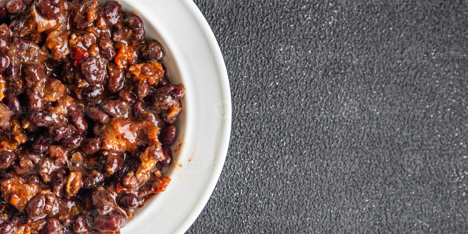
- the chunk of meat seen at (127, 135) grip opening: 1.8 centimetres
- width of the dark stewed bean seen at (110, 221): 1.0 centimetres
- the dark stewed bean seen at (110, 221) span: 1.8 centimetres
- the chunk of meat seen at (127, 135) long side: 3.2 centimetres
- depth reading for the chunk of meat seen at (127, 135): 26.1 centimetres
